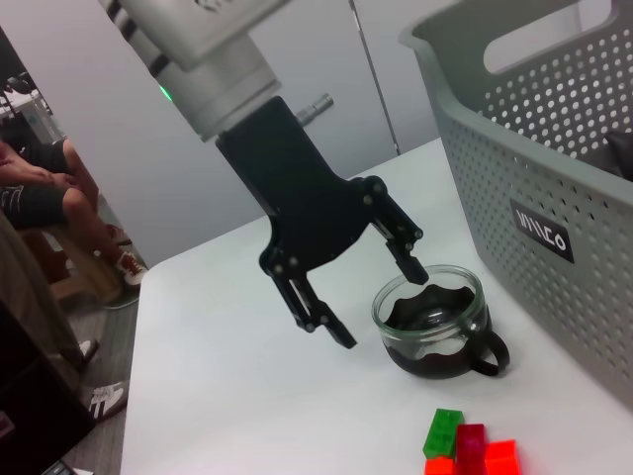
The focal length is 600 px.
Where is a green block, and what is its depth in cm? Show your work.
Position in the image: (442, 432)
Opposite edges: (429, 430), (455, 438)
Size in the image = √((455 - 429)² + (438 - 430)²) = 27 px
Actual size ≈ 1.5 cm
Depth = focal length · actual size / size in the image = 600 · 1.5 / 27 = 33.3 cm
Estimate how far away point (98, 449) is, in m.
1.652
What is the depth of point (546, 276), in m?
0.354
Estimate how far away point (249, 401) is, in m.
0.459
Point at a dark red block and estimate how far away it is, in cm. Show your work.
Position in the image: (471, 434)
Opposite edges: (456, 449), (484, 450)
Size in the image = √((484 - 456)² + (450 - 449)²) = 28 px
Actual size ≈ 1.6 cm
Depth = focal length · actual size / size in the image = 600 · 1.6 / 28 = 34.3 cm
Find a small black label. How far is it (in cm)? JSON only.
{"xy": [548, 233], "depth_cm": 31.6}
